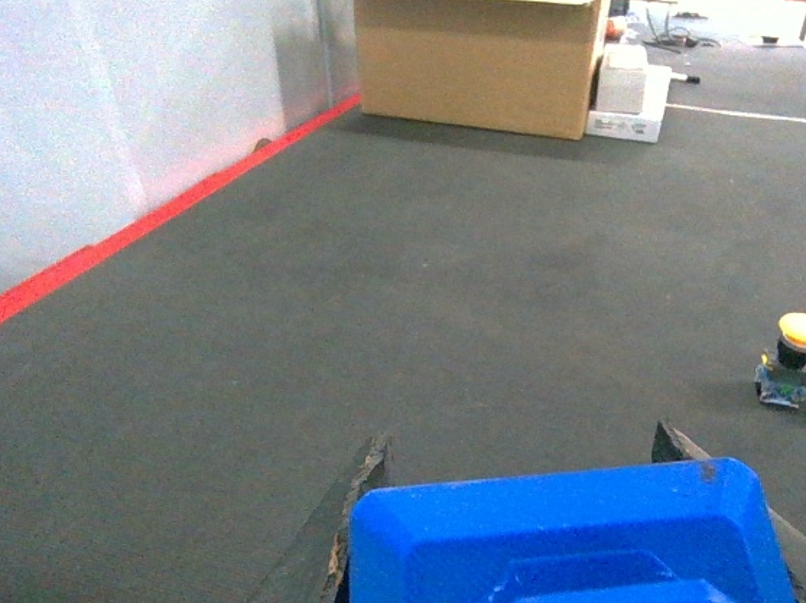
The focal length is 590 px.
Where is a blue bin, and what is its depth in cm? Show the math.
Position in the image: (649, 561)
Opposite edges: (351, 559), (780, 559)
Apparent span = 780 − 351 = 429 px
Real span ≈ 4.7 cm
Distance = focal length × real span / apparent span = 590 × 4.7 / 429 = 6.5 cm
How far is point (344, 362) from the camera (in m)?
0.543
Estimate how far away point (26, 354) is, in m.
0.538
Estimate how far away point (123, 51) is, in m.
0.740
